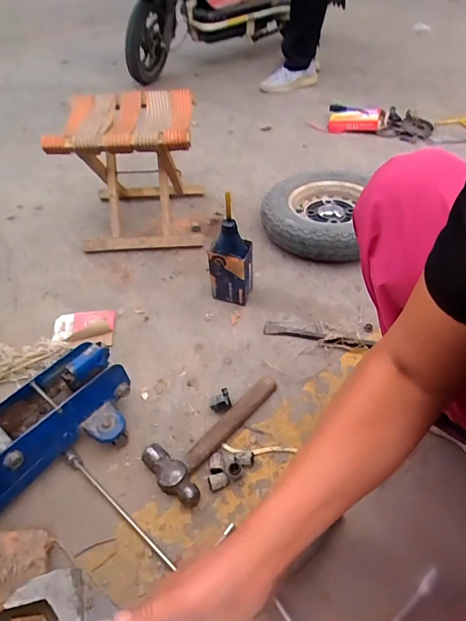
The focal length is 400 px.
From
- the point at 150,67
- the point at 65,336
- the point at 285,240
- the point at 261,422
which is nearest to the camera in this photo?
the point at 261,422

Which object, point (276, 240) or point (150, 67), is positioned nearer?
point (276, 240)

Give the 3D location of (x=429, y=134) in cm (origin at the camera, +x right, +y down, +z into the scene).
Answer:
(67.1, -60.1, 136.9)

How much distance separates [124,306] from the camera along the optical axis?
0.862m

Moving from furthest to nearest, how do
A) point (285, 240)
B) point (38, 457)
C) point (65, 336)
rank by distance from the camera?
point (285, 240), point (65, 336), point (38, 457)

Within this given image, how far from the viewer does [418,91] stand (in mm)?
1598

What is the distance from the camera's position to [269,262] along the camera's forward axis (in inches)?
35.52

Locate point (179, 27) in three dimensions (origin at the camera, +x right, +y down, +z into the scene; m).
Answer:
(-0.269, -1.433, 2.033)

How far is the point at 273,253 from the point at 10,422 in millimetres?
607

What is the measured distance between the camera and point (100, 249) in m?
0.983

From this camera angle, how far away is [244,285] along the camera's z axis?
0.781 meters

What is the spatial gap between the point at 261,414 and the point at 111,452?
0.248 m

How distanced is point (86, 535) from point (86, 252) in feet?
2.107

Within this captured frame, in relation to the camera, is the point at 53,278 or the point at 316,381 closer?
the point at 316,381

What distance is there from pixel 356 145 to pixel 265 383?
1029 millimetres

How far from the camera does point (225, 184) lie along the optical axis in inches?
44.87

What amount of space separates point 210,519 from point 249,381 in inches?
9.14

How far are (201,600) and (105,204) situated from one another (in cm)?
105.9

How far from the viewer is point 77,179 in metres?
1.213

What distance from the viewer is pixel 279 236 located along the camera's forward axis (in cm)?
89.0

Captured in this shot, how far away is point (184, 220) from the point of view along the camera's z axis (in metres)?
1.022

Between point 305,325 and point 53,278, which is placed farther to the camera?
point 53,278

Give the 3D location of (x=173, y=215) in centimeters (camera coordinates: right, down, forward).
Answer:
(-15.0, -24.0, 101.8)
